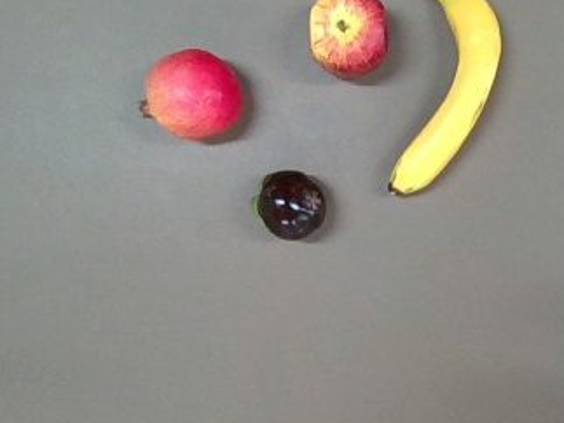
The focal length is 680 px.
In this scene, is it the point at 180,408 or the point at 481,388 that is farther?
the point at 180,408

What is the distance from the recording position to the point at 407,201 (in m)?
0.618

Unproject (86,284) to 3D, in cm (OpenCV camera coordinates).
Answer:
(-18.6, 7.2, 68.4)

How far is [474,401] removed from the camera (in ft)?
1.993

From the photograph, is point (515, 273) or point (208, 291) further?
point (208, 291)

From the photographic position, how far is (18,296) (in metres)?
0.698

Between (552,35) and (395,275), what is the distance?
25.5 centimetres

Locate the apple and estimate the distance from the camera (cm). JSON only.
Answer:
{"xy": [348, 30], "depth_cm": 56.1}

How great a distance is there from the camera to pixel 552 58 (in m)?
0.588

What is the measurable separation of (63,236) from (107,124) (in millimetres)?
115

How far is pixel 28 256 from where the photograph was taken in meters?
0.694

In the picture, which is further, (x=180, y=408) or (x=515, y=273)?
(x=180, y=408)

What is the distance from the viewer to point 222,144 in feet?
2.141

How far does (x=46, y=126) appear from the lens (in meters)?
0.686

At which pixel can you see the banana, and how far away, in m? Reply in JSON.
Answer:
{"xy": [472, 76], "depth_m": 0.567}

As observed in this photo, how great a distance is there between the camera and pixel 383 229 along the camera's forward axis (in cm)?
62.3

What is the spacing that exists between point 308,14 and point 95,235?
288mm

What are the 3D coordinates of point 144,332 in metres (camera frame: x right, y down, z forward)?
(-0.132, 0.119, 0.673)

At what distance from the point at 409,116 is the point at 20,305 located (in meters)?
0.419
